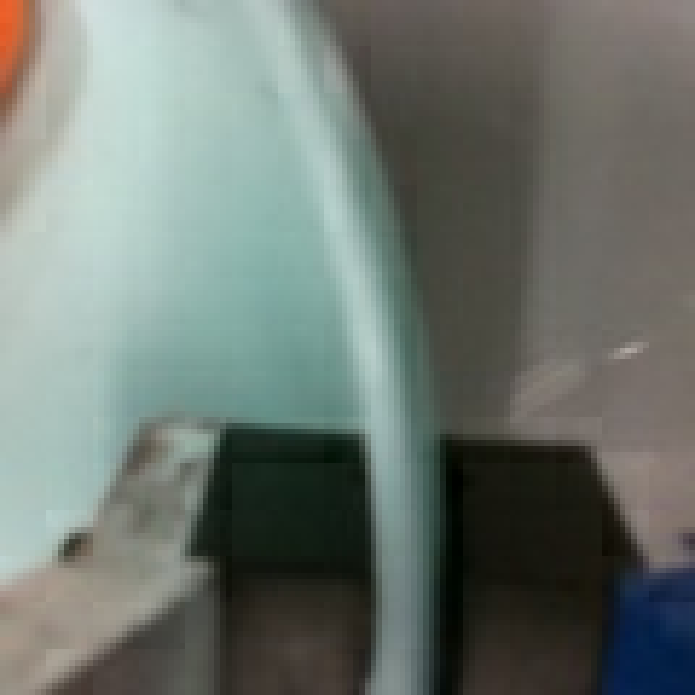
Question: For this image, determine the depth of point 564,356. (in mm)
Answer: approx. 188 millimetres

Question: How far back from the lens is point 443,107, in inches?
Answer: approx. 7.0 inches

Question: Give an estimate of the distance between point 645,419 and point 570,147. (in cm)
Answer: approx. 5.9 centimetres

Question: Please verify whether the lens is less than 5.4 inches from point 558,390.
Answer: nope

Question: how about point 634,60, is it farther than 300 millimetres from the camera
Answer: nope

